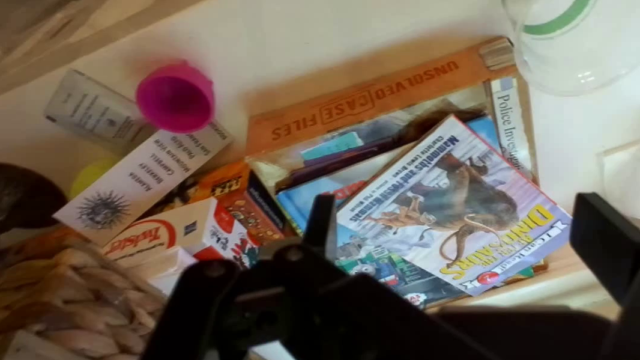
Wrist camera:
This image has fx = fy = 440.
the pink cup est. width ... 6 cm
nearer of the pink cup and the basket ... the basket
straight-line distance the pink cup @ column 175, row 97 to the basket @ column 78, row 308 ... 18 cm
